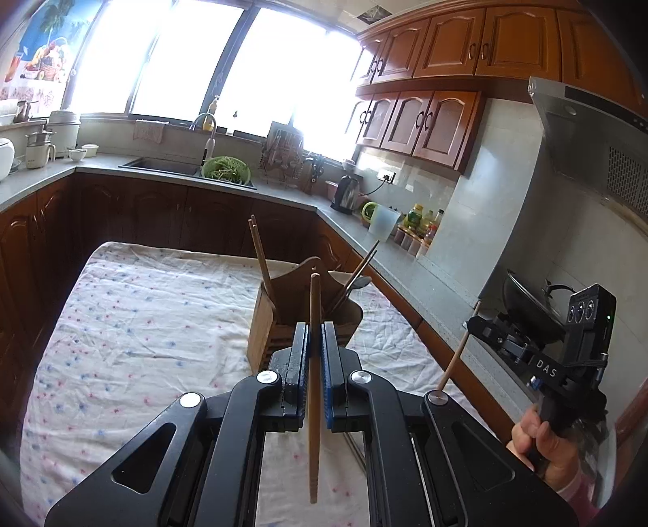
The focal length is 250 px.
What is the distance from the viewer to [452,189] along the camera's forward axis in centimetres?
117.5

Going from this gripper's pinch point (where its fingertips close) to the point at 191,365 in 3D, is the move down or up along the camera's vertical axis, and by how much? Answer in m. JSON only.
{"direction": "down", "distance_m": 0.113}

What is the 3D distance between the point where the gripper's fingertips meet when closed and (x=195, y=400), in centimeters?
7.5

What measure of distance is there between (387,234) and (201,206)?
0.958 m

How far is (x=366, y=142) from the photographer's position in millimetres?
1492

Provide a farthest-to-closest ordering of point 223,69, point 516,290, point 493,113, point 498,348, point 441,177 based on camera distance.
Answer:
point 223,69, point 441,177, point 493,113, point 516,290, point 498,348

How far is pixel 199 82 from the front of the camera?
135.9 cm

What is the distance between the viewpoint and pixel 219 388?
30.7 centimetres

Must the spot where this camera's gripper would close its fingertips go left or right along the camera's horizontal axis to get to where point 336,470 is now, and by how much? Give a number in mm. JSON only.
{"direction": "right", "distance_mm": 33}

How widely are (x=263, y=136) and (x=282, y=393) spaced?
1.953 meters

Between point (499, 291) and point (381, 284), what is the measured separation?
1.708 feet

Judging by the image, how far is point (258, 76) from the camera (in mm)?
1487

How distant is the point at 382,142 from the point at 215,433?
1.567m

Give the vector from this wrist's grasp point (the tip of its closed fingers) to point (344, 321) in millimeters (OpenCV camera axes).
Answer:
(51, 51, 252)

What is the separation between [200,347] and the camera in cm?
36.1

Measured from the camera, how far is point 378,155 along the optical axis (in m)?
1.816

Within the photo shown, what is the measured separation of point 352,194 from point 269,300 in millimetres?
1297

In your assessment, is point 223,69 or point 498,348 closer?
point 498,348

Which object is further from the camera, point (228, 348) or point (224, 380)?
point (228, 348)

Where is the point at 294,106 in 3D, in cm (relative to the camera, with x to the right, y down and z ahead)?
(-13.8, -126.8, 169.5)

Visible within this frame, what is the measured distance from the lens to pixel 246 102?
5.118 ft

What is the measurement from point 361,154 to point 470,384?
2.037 m

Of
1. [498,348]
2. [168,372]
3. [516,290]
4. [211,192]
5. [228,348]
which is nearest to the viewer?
[498,348]

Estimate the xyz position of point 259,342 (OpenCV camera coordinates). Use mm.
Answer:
(-71, 105, 327)

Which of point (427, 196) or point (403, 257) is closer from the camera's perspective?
point (403, 257)

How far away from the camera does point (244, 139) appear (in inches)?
61.17

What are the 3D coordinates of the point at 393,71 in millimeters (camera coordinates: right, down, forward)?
(482, -1153, 1088)
